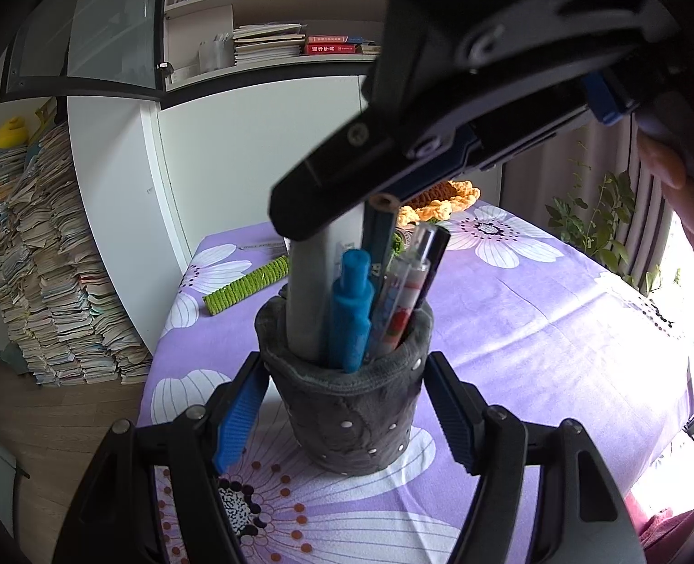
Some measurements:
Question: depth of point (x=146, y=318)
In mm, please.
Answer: 652

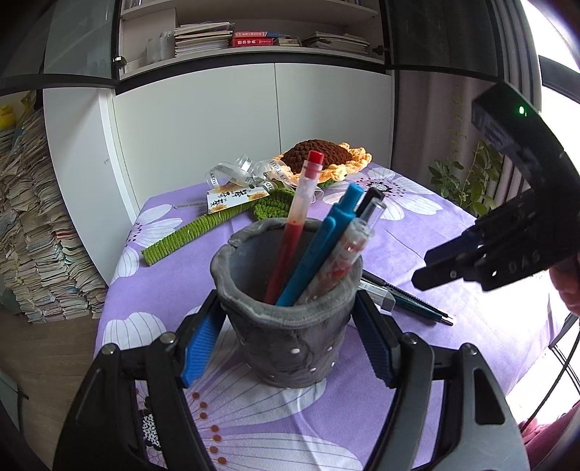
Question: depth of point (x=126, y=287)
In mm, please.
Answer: 210

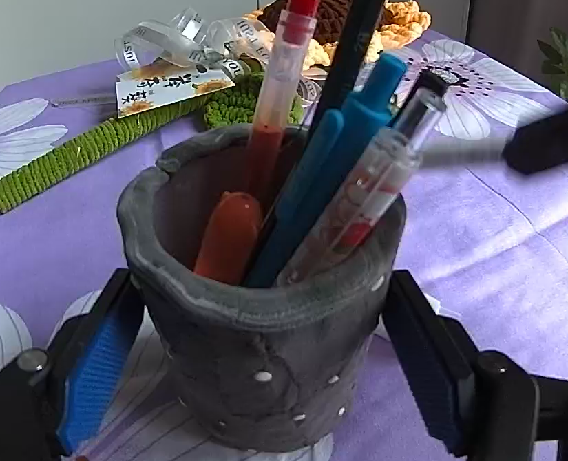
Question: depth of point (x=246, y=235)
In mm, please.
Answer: 103

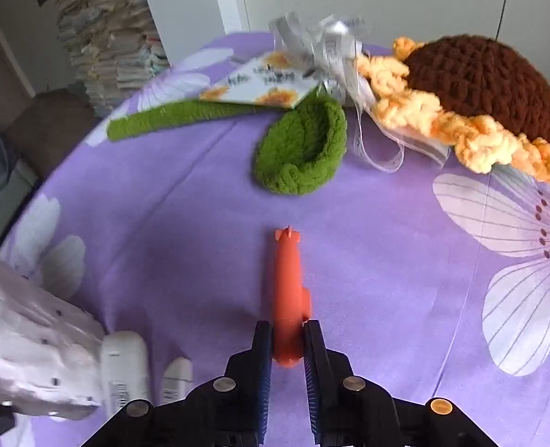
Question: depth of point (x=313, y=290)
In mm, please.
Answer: 139

